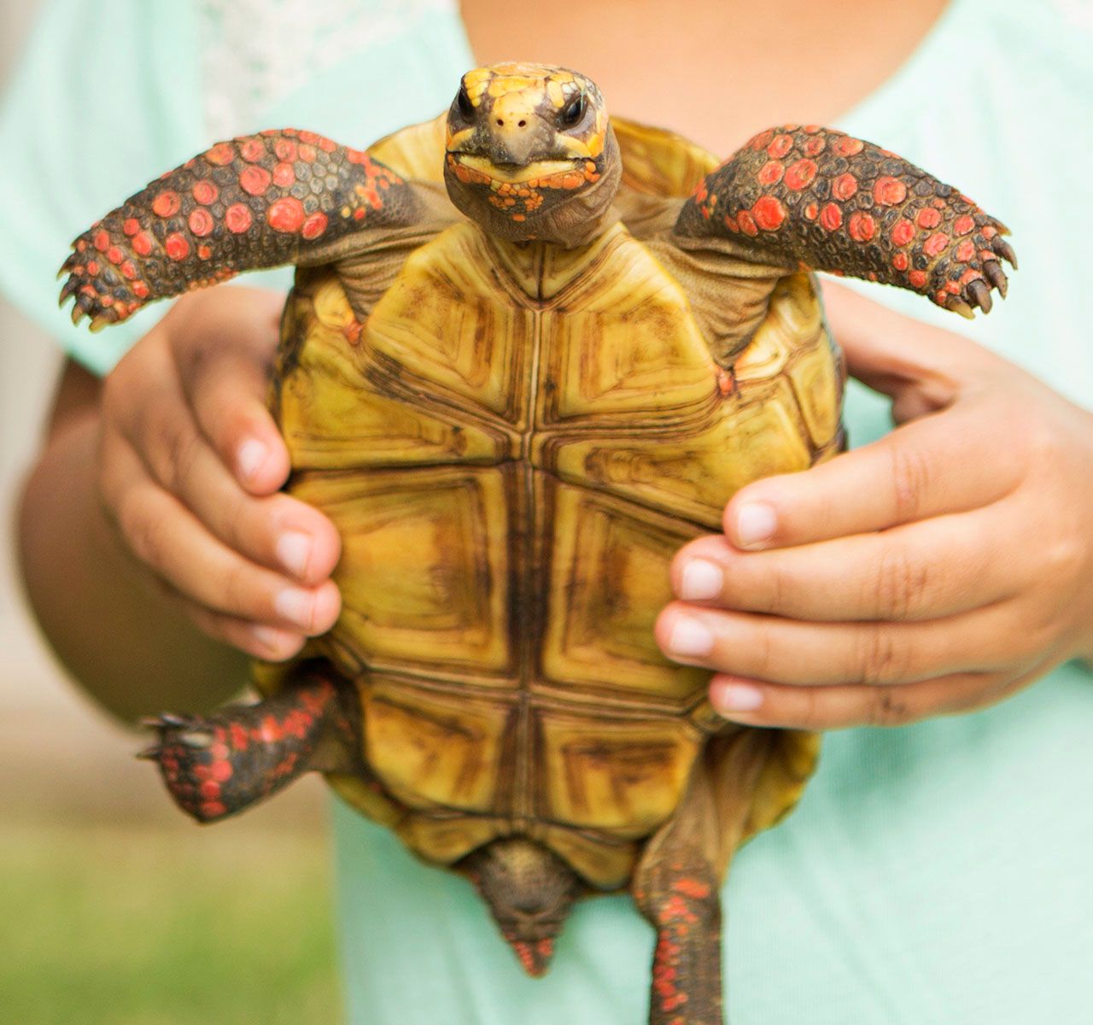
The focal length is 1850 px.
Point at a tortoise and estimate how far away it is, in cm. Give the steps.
Pixel: (534, 470)
Endpoints: (527, 969), (560, 70)
Size in the image = sqrt((560 - 527)^2 + (969 - 70)^2) = 900 px
Actual size: about 16.9 cm
Depth = focal length * actual size / size in the image = 1850 * 16.9 / 900 = 34.7 cm
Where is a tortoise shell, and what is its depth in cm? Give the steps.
Pixel: (540, 516)
Endpoints: (518, 833), (616, 122)
Size in the image = sqrt((616 - 518)^2 + (833 - 122)^2) = 718 px
Actual size: about 13.6 cm
Depth = focal length * actual size / size in the image = 1850 * 13.6 / 718 = 35.0 cm
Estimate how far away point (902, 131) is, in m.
0.384
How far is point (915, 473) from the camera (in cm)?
32.9
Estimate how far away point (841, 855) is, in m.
0.371
